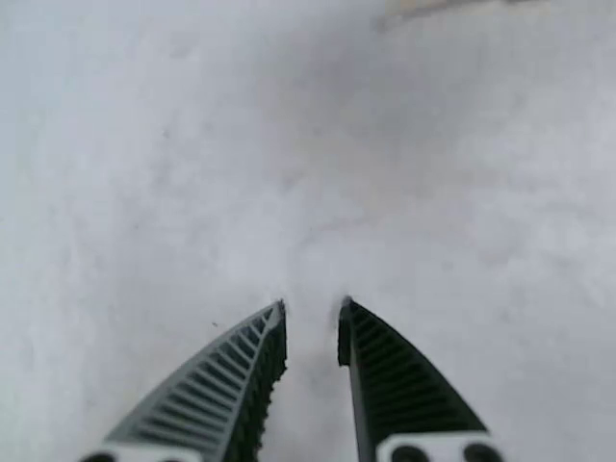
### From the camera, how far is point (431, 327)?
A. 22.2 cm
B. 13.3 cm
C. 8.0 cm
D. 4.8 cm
B

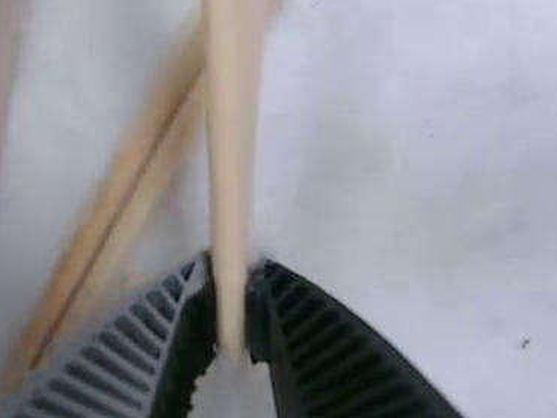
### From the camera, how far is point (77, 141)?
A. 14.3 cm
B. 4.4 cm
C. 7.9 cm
A

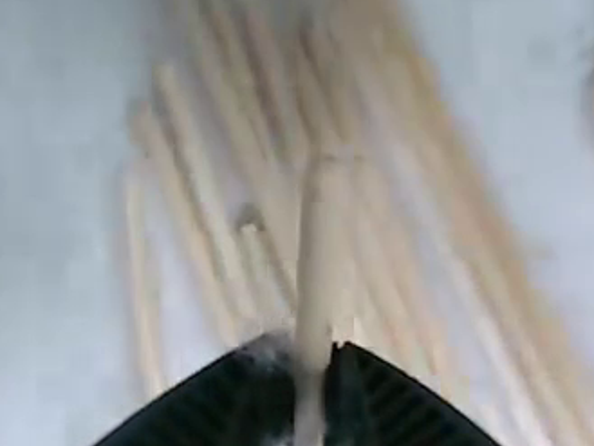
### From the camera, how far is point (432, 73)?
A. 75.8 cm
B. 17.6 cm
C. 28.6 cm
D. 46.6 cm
B

